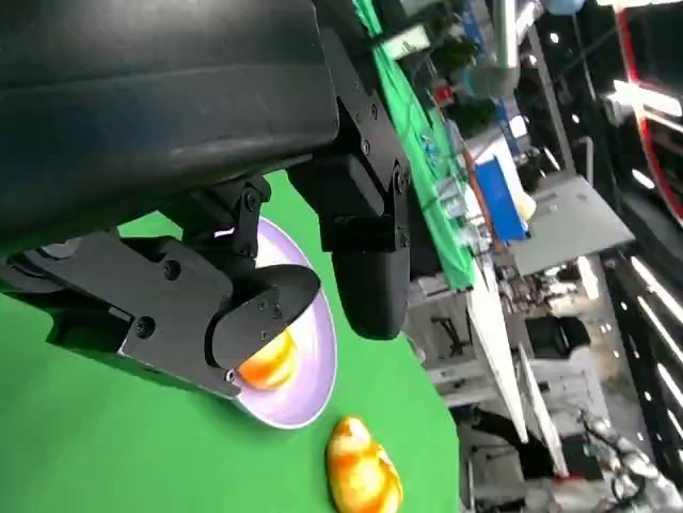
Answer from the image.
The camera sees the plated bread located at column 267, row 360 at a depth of 33.2 cm.
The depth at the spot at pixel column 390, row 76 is 101.8 cm.
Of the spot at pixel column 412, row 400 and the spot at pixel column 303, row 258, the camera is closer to the spot at pixel column 303, row 258.
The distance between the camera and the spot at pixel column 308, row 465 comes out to 38.4 cm.
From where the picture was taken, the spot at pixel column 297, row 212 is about 53.2 cm away.
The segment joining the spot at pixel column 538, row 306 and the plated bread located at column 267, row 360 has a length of 466.6 cm.
